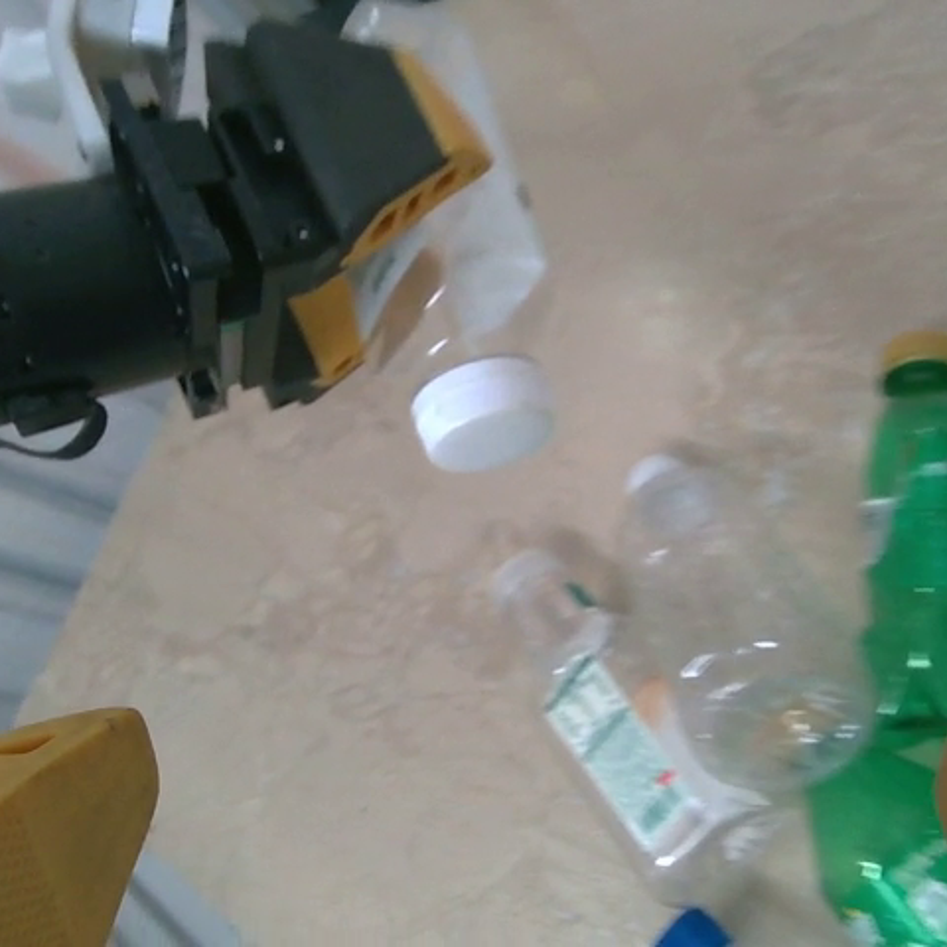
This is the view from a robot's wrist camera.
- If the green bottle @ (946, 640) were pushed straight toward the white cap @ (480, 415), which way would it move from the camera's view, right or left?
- Left.
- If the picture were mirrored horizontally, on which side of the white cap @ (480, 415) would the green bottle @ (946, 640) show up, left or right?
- Left.
